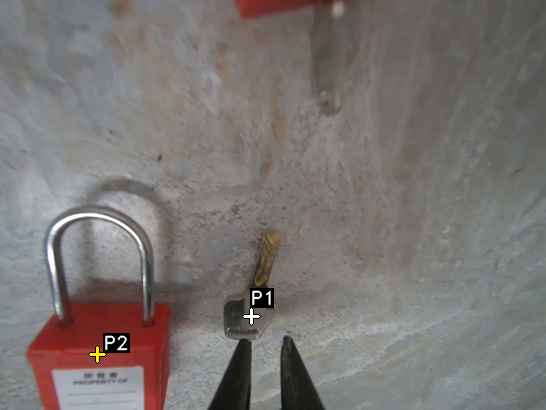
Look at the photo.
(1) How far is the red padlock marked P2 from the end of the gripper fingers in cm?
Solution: 6
